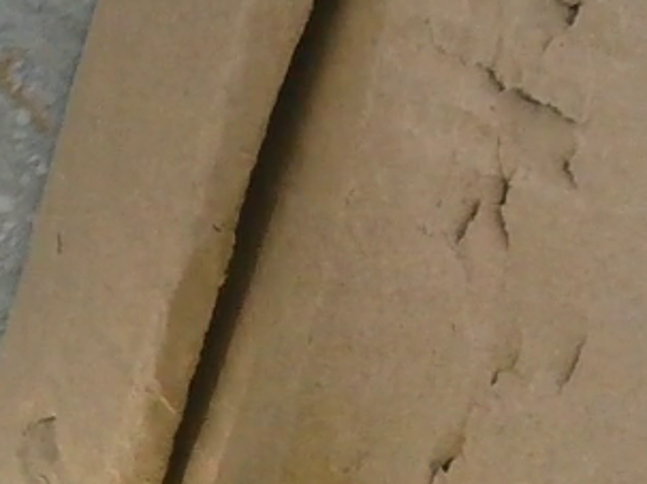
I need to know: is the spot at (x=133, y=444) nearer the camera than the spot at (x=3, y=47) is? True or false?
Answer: True.
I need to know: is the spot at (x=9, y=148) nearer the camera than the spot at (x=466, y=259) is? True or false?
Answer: False.
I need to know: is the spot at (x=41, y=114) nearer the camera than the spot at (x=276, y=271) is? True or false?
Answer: False.
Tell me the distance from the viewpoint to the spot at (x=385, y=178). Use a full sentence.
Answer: In camera coordinates, the spot at (x=385, y=178) has a depth of 8.7 centimeters.
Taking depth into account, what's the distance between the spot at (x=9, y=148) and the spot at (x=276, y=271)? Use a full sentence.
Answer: Taking depth into account, the spot at (x=9, y=148) and the spot at (x=276, y=271) are 6.2 centimeters apart.
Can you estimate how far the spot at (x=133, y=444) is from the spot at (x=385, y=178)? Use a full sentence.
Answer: In the real scene, the spot at (x=385, y=178) and the spot at (x=133, y=444) are separated by 4.0 centimeters, point to point.
